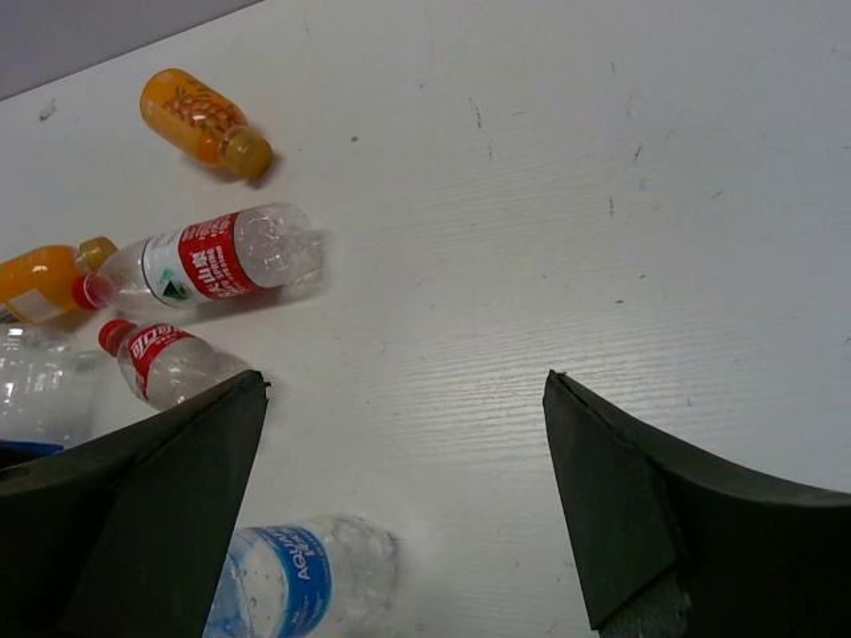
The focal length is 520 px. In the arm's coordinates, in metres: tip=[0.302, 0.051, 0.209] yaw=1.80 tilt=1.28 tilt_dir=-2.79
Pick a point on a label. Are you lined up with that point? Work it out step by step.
Label: pixel (190, 265)
Where the gripper would land if it went straight down: (529, 463)
Error right in the picture: about -0.237 m
Error up in the picture: about 0.147 m
Picture right, in the arm's axes = (cos(yaw), sin(yaw)) = (cos(1.80), sin(1.80)) = (-0.227, 0.974)
Picture up, in the arm's axes = (-sin(yaw), cos(yaw)) = (-0.974, -0.227)
Move = error right * picture right + error up * picture up = -0.237 * (-0.227, 0.974) + 0.147 * (-0.974, -0.227) = (-0.089, -0.264) m
New position = tip + move = (0.302, 0.051) + (-0.089, -0.264) = (0.213, -0.213) m
Distance to move = sqrt((-0.089)^2 + (-0.264)^2) = 0.279 m
Lined up (within 0.02 m)? 0.279 >= 0.02, so no
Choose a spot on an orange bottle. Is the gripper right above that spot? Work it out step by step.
Orange bottle: pixel (196, 118)
Where the gripper would land if it went straight down: (529, 463)
Error right in the picture: about -0.255 m
Error up in the picture: about 0.288 m
Picture right, in the arm's axes = (cos(yaw), sin(yaw)) = (cos(1.80), sin(1.80)) = (-0.227, 0.974)
Picture up, in the arm's axes = (-sin(yaw), cos(yaw)) = (-0.974, -0.227)
Move = error right * picture right + error up * picture up = -0.255 * (-0.227, 0.974) + 0.288 * (-0.974, -0.227) = (-0.223, -0.314) m
New position = tip + move = (0.302, 0.051) + (-0.223, -0.314) = (0.079, -0.263) m
Distance to move = sqrt((-0.223)^2 + (-0.314)^2) = 0.385 m
Lined up (within 0.02 m)? 0.385 >= 0.02, so no
